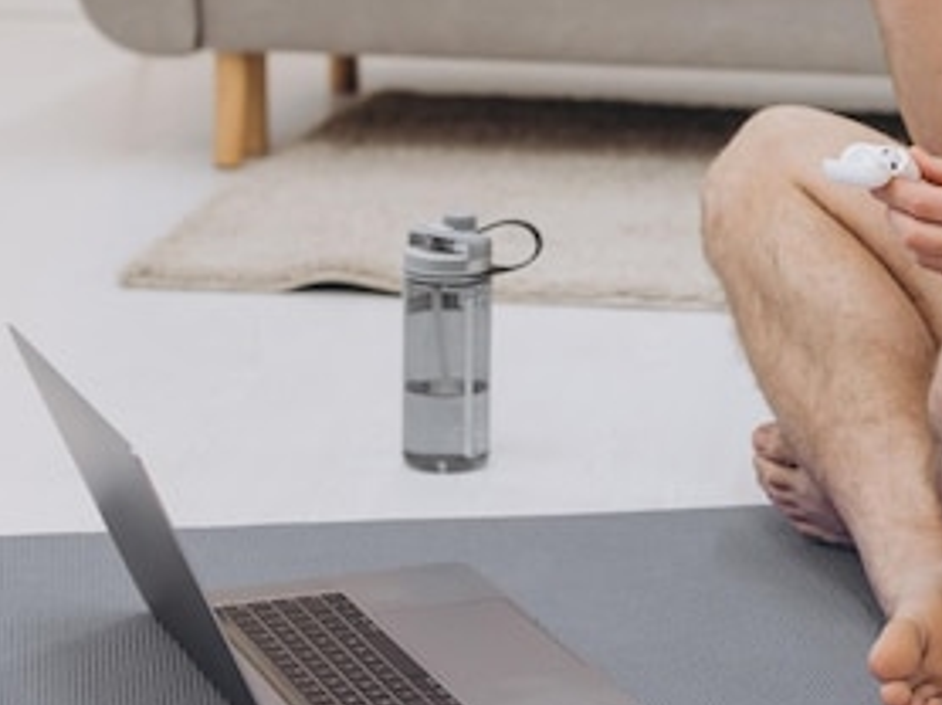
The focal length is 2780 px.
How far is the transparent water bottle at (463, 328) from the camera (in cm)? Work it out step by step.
Edges: (476, 216), (459, 472)
Physical span ≈ 21.4 cm
Span in the image = √((476 − 459)² + (472 − 216)²) = 257 px
Depth = focal length × physical span / span in the image = 2780 × 21.4 / 257 = 231.5 cm
